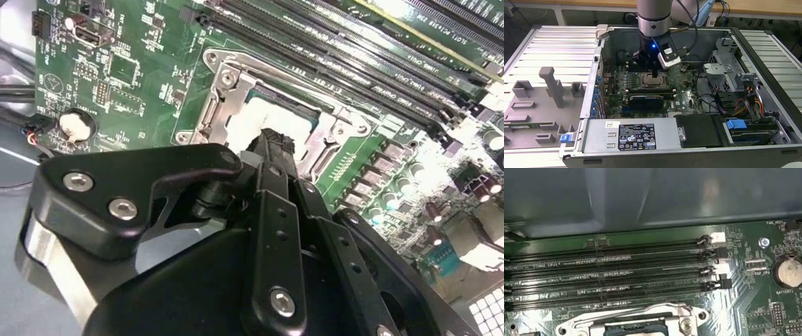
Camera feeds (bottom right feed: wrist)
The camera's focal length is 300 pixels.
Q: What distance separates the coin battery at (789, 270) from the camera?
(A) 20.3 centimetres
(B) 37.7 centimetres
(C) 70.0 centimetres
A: A
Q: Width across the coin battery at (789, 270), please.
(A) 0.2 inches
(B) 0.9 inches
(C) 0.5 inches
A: B
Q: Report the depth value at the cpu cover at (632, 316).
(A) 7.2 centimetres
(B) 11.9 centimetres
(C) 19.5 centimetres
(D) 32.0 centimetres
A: C
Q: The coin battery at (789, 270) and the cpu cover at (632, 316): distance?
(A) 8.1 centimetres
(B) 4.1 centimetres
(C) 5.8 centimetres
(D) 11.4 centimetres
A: D
